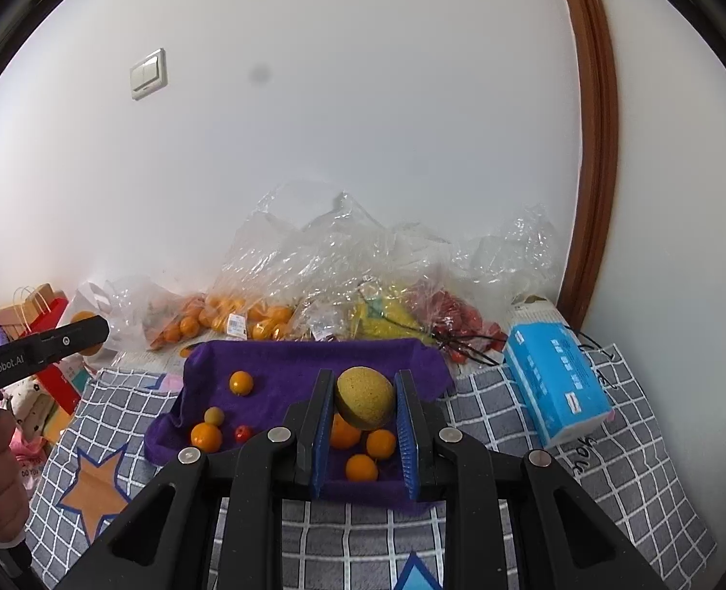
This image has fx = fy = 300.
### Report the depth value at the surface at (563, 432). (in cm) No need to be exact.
Around 23 centimeters.

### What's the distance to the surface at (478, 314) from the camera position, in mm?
Around 430 millimeters.

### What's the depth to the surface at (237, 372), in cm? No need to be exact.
Around 37 centimeters.

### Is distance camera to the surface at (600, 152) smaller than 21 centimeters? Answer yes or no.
No.

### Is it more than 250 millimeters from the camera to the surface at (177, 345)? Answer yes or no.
Yes.

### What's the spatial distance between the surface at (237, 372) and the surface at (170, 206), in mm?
Around 353 millimeters.

